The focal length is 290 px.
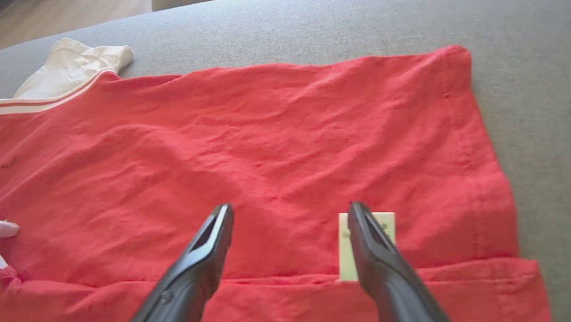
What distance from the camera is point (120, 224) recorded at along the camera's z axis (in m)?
0.177

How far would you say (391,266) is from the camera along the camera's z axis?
76mm

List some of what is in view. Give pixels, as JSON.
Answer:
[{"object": "label", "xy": [345, 257]}]

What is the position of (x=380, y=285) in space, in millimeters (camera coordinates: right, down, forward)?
(26, 34, 76)

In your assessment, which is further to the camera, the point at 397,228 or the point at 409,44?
the point at 409,44

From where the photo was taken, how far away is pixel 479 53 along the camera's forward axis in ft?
0.702

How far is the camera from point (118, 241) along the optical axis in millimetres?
171

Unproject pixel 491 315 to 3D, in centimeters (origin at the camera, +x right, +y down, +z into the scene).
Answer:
(8.6, 6.4, 11.2)

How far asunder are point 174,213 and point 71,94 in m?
0.190

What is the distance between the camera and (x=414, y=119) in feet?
0.589

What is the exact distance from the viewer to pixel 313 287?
0.135 meters

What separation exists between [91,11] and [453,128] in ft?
6.084

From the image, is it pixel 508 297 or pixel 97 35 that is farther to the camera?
pixel 97 35

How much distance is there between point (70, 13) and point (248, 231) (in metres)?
1.934

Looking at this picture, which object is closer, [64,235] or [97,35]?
[64,235]

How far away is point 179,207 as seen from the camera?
6.89 inches

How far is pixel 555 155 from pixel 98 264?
0.270 m

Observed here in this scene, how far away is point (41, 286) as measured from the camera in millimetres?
153
